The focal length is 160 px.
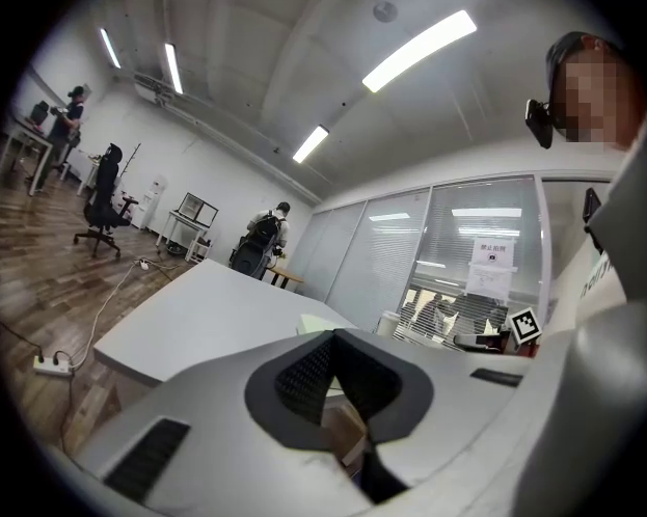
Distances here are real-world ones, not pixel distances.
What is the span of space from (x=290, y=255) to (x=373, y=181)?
2749 millimetres

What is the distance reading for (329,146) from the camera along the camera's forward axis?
3.15 meters

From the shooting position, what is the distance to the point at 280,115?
2.67 m

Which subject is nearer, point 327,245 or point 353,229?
point 353,229

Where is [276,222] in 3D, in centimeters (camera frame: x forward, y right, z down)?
(186.1, -57.7, -44.0)

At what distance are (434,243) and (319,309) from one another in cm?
121.6

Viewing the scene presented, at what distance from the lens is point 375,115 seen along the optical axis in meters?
2.00

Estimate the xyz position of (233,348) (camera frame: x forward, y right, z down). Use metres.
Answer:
(0.295, -0.200, 0.200)

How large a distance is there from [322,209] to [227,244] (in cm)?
247.8

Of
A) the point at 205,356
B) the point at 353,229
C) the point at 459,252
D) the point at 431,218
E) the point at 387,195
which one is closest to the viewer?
the point at 205,356

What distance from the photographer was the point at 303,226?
4.32 metres

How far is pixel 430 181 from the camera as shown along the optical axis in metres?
1.58

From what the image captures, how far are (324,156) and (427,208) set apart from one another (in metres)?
3.09

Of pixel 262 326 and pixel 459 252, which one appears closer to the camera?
pixel 262 326

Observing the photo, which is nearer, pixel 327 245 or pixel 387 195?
pixel 387 195

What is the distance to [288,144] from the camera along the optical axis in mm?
3536

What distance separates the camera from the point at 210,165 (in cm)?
296.6

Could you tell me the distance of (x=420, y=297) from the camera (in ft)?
4.00

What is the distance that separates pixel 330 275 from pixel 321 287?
24.5 cm

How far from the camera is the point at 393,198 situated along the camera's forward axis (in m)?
2.02

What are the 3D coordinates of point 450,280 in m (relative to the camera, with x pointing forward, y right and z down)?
(1.059, 1.027, 0.191)

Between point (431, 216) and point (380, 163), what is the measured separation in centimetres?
187.4

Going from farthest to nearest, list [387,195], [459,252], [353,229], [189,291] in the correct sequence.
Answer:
1. [353,229]
2. [387,195]
3. [459,252]
4. [189,291]
